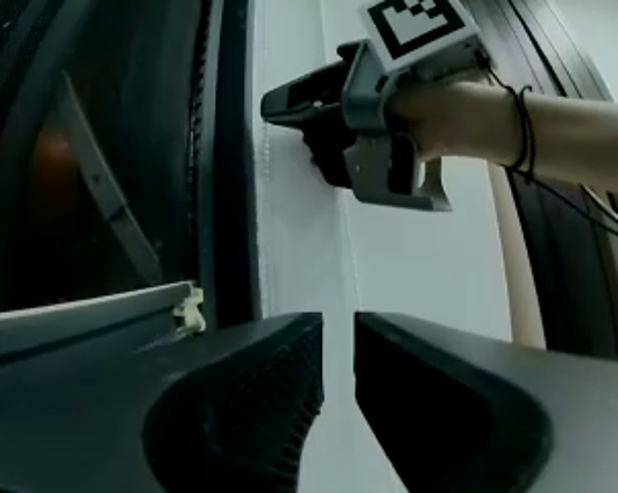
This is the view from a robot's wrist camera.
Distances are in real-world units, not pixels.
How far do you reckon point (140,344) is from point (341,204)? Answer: They're about 208 mm apart.
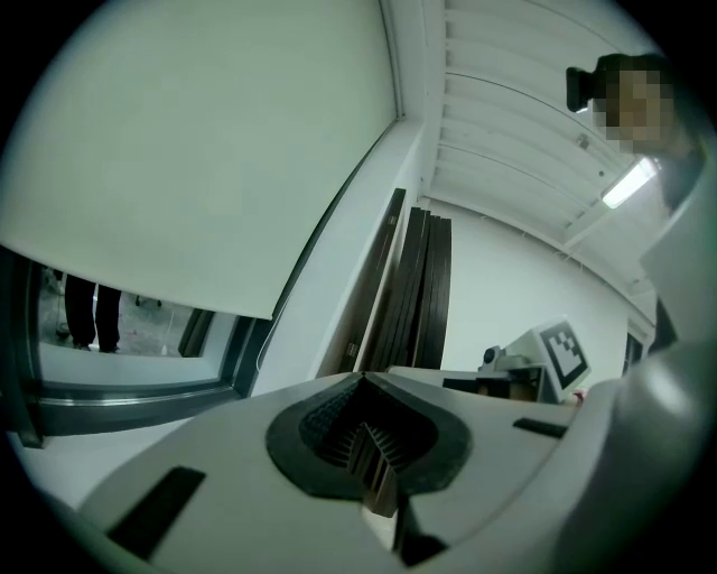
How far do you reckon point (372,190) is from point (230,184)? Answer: They're about 705 mm apart.
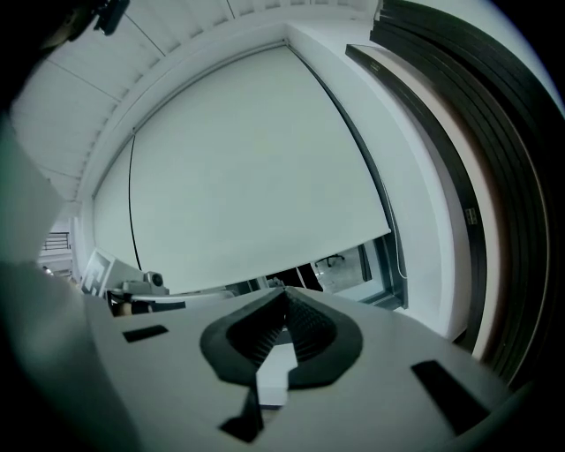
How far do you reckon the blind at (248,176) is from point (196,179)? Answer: They're about 300 mm apart.
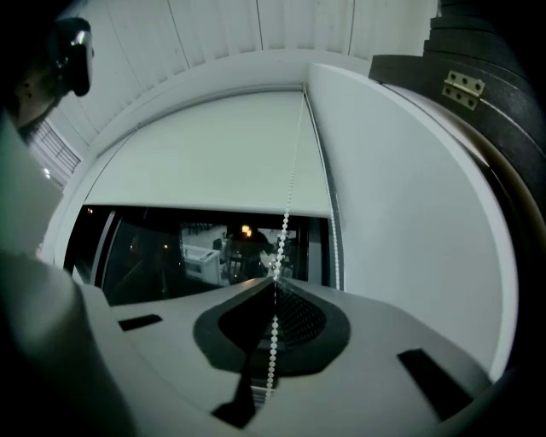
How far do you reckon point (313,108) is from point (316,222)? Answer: They're about 611 mm apart.
